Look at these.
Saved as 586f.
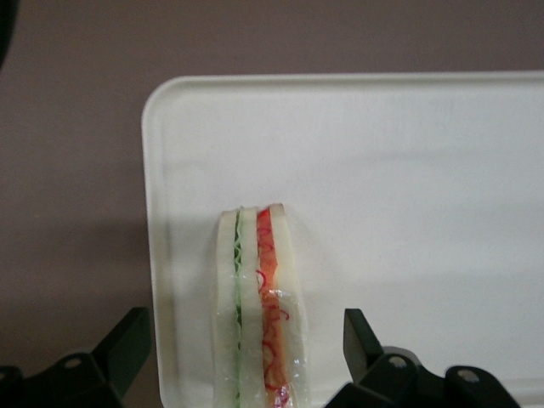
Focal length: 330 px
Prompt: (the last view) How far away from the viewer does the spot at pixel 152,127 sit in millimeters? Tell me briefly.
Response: Estimated at 243 mm.

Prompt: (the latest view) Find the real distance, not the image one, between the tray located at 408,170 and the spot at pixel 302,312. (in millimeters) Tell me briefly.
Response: About 139 mm apart.

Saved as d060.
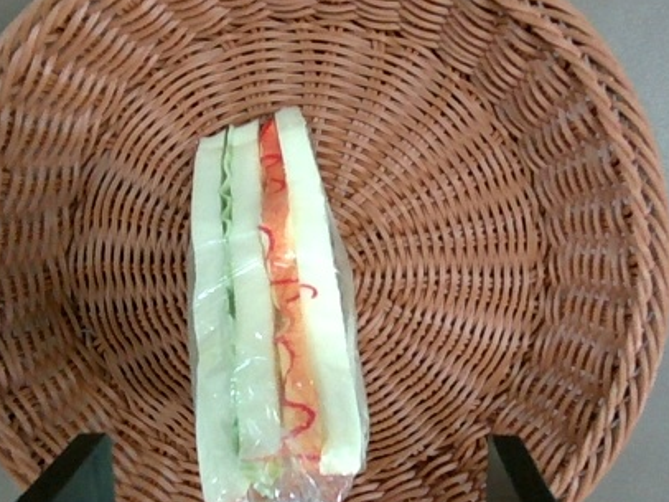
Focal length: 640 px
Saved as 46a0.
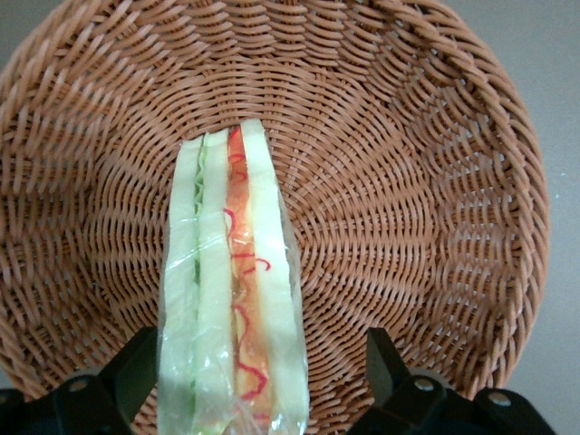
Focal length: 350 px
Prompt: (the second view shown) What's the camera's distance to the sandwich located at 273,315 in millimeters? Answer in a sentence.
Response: The sandwich located at 273,315 sits about 212 mm away.

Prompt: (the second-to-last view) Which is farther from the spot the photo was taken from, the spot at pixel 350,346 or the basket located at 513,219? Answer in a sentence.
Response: The basket located at 513,219 lies farther out.

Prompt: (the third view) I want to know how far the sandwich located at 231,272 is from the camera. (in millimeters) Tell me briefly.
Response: Roughly 137 mm from the viewpoint.

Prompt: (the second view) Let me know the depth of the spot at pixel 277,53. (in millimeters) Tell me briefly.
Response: Somewhere near 277 mm.

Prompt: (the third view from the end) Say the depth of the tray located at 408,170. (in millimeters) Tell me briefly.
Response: Maybe 256 mm.

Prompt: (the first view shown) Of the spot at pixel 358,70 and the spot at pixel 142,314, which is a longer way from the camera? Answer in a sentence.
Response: The spot at pixel 358,70 is the farther one.

